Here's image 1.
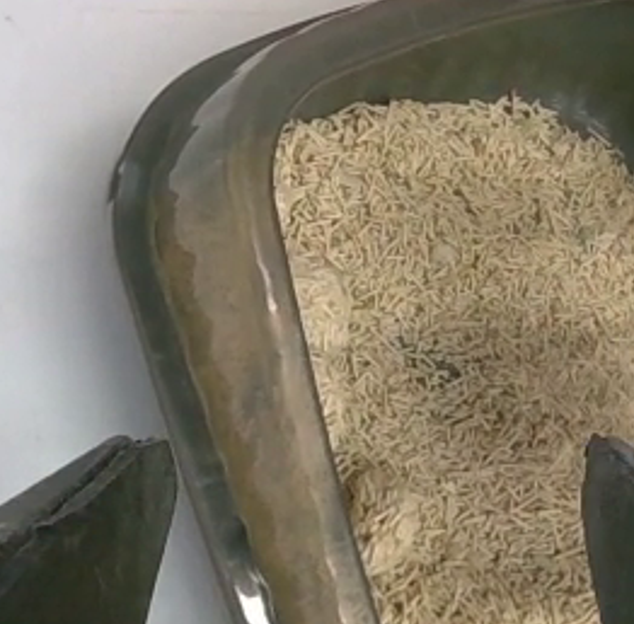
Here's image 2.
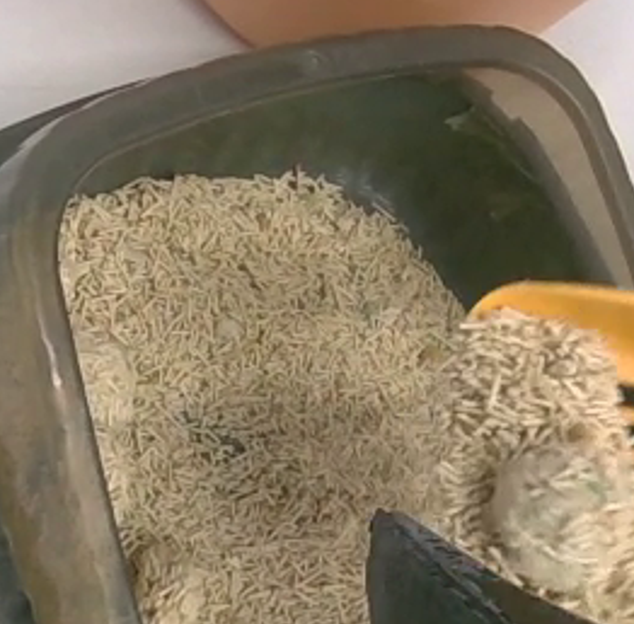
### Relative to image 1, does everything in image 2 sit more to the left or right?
left

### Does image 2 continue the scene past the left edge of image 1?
no

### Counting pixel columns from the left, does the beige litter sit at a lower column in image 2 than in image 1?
yes

